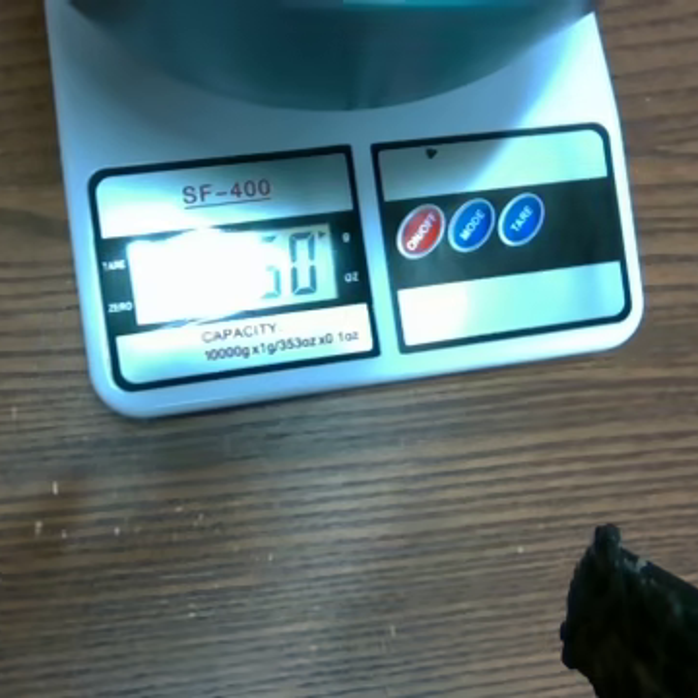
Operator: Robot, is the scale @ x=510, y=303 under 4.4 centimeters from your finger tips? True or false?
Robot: false
